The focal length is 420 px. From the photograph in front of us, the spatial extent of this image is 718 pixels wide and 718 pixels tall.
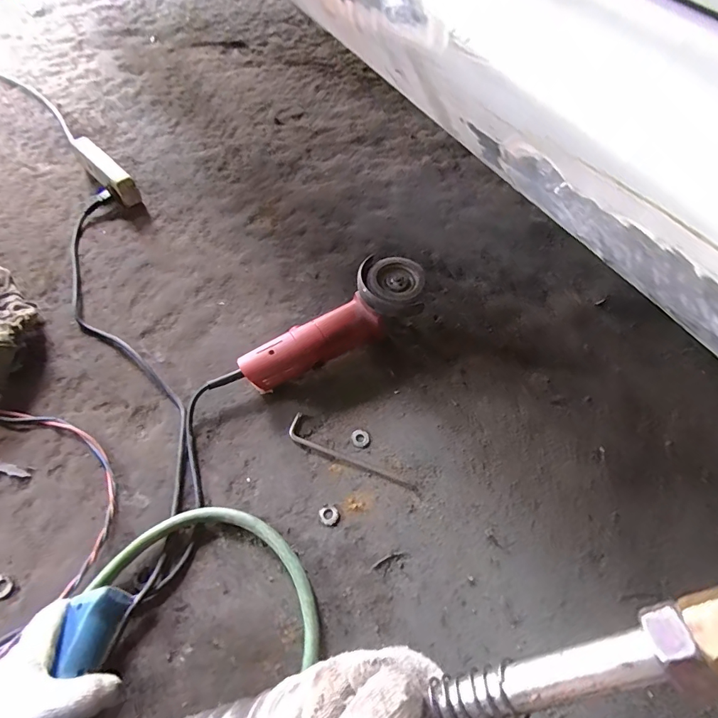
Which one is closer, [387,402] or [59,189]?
[387,402]

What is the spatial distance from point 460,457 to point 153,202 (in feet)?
2.20

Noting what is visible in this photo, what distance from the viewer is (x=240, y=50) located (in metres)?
0.93

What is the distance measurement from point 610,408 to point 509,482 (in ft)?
0.67

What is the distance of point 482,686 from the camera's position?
0.535ft

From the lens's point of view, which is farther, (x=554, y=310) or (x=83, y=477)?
(x=554, y=310)

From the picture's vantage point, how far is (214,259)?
0.69 m

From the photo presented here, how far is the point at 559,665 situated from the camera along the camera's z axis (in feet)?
0.50

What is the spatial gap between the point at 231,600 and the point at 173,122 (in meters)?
0.84

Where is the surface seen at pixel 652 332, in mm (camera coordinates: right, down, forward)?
(479, -43, 685)

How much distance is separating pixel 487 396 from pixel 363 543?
26.8 cm

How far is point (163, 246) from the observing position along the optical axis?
70.0 centimetres

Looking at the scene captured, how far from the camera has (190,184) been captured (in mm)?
749

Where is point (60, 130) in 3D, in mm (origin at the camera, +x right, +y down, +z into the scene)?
(-605, -464, 850)

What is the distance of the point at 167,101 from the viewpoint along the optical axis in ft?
2.75

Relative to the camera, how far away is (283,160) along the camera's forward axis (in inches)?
31.06

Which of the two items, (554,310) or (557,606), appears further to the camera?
(554,310)

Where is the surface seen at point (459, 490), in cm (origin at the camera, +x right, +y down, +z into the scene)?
(12.9, 16.8, 53.6)

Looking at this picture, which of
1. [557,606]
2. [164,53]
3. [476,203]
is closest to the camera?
[557,606]

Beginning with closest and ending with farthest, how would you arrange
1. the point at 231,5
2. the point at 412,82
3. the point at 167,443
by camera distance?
1. the point at 412,82
2. the point at 167,443
3. the point at 231,5

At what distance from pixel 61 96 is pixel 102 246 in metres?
0.46

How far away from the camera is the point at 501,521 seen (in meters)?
0.52

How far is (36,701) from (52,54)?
47.78 inches
